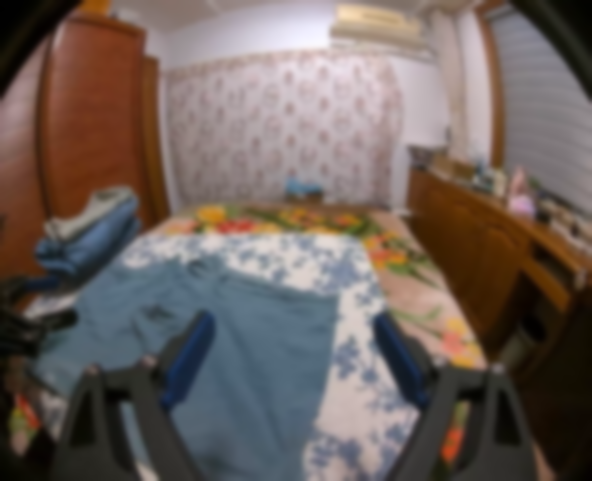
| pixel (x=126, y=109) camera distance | 85.8 centimetres |
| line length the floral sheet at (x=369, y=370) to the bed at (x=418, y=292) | 57.1 centimetres |
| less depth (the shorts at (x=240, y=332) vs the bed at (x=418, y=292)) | the shorts |
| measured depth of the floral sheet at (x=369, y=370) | 18.2 centimetres |
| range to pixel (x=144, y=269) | 33.1 centimetres |
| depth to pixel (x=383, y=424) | 13.2 centimetres |
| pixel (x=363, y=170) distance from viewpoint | 192.3 centimetres |
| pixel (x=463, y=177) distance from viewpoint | 124.2 centimetres |
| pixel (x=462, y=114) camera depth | 124.2 centimetres |
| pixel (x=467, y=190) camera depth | 109.6 centimetres |
